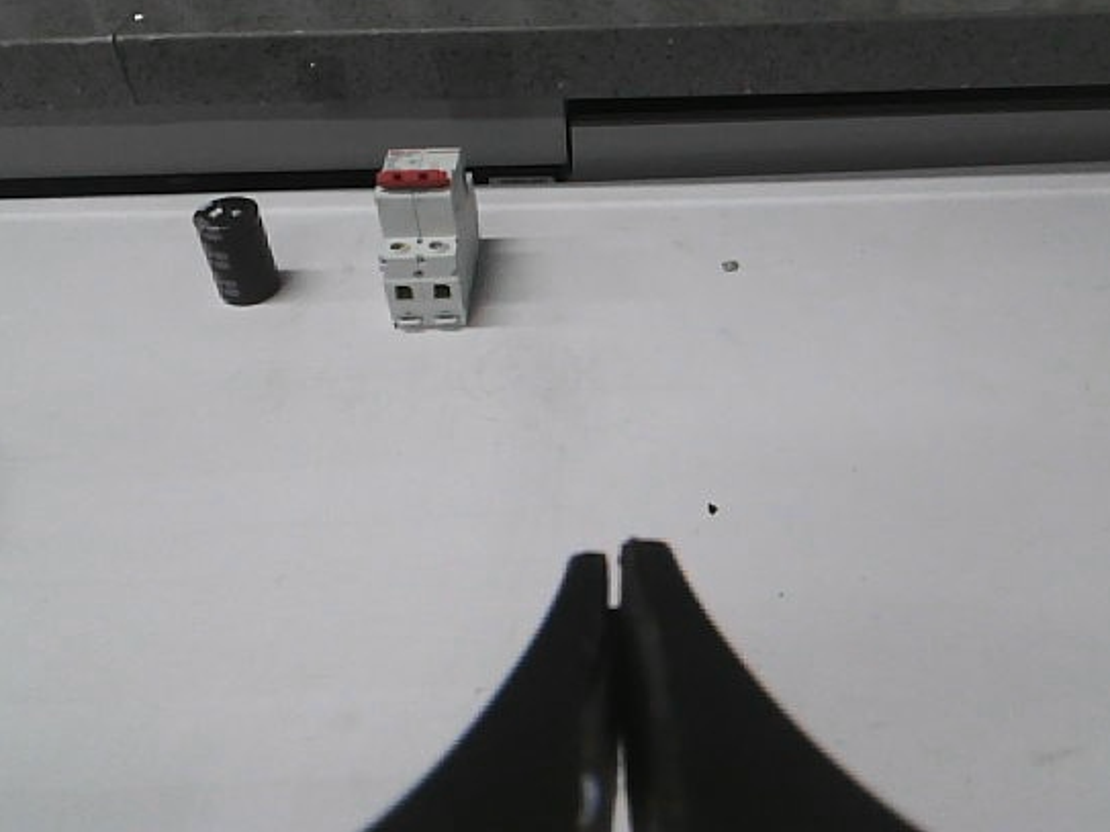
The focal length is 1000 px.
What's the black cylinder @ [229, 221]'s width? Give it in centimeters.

2.8cm.

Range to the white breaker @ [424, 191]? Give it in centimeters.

45.6cm.

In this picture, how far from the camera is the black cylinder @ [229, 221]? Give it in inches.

18.7in.

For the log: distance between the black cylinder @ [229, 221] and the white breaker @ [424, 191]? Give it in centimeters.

9.7cm.

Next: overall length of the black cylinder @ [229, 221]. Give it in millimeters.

53mm.

